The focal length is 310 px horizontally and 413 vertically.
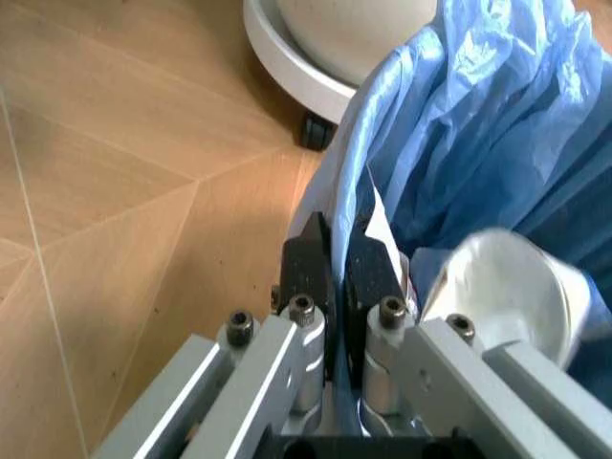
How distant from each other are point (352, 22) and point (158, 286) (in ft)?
1.13

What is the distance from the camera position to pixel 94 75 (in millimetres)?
484

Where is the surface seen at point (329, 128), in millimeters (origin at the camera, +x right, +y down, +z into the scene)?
(43, -124, 508)

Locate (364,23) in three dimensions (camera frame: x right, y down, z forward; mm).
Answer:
(75, -189, 376)

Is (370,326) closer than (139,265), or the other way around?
(370,326)

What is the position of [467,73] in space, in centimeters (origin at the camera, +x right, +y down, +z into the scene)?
(8.3, -6.0, 15.6)

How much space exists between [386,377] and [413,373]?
12 mm

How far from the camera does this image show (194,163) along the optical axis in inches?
18.30

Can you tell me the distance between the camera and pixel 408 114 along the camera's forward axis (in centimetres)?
16.3

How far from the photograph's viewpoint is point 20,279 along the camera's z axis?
0.35 m

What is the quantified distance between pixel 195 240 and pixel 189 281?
0.04 metres

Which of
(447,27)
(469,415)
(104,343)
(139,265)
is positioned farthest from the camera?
(139,265)

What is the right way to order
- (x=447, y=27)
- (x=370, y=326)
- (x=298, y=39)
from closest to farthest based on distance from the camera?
(x=370, y=326), (x=447, y=27), (x=298, y=39)

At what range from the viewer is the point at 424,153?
0.626 ft

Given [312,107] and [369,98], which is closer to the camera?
[369,98]

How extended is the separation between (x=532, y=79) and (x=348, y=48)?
0.926 ft

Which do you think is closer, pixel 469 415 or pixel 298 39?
pixel 469 415

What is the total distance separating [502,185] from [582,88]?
0.05 meters

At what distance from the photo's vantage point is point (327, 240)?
0.12 m

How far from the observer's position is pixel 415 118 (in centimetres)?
16.7

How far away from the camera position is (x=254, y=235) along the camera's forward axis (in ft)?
1.42

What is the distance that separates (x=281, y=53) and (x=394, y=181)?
339mm

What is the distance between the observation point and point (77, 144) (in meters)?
0.43
